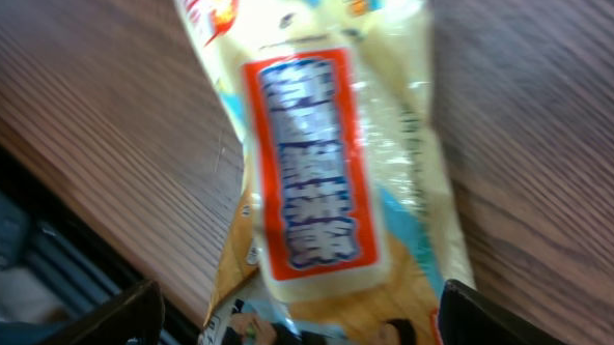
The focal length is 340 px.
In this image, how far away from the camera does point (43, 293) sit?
26.0cm

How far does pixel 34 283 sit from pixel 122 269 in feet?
0.29

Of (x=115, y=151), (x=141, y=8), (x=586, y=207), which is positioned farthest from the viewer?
(x=115, y=151)

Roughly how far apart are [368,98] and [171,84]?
123mm

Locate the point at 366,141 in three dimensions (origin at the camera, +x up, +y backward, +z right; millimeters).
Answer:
(12, -125, 22)

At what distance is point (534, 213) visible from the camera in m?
0.15

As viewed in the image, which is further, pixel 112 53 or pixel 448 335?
pixel 112 53

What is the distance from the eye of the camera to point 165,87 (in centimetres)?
19.5

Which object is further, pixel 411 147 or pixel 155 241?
pixel 155 241

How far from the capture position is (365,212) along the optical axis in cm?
12.5

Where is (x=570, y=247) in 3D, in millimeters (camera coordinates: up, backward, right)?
(-33, -151, 118)

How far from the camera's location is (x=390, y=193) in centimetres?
12.6

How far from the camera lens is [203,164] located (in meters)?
0.20

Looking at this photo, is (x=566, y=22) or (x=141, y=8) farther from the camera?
(x=141, y=8)

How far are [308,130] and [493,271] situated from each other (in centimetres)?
11.8

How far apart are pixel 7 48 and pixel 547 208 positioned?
1.108ft

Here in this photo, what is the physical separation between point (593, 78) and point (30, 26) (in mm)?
309

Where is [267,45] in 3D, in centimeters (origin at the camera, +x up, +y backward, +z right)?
(4.9, -13.0, -1.5)

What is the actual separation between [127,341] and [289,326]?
0.06 metres

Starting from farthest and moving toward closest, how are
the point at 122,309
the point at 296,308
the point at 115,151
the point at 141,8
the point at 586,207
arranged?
the point at 115,151
the point at 141,8
the point at 586,207
the point at 296,308
the point at 122,309

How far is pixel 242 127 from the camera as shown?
0.13 m

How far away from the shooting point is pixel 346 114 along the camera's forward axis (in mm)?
126

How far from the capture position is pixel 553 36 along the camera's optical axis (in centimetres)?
13.3
